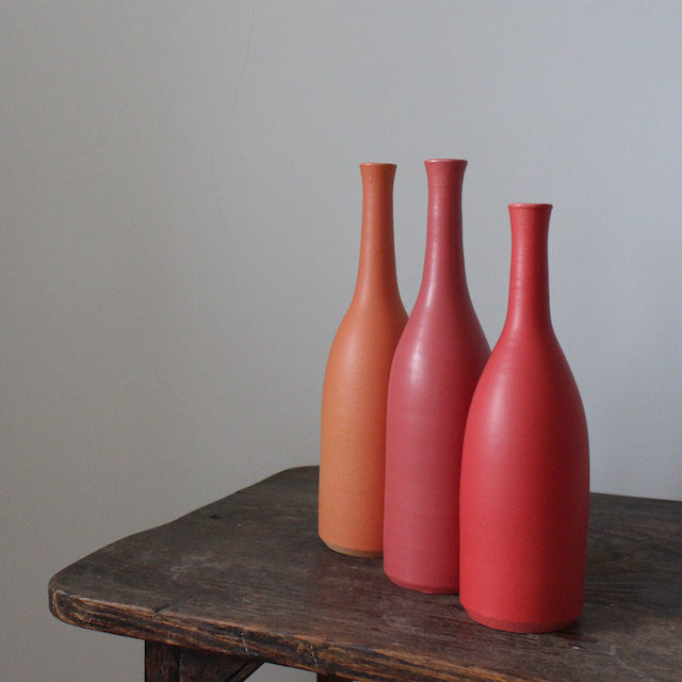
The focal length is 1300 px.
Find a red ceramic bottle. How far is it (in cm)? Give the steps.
Location: (432, 402)
Edges: (416, 587), (451, 159)
Span in pixels = √((451 - 416)² + (587 - 159)²) = 429 px
True span ≈ 29.5 cm
Distance = focal length × true span / span in pixels = 1300 × 29.5 / 429 = 89.4 cm
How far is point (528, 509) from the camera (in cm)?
82.1
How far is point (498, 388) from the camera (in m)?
0.834
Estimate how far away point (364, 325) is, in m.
0.967
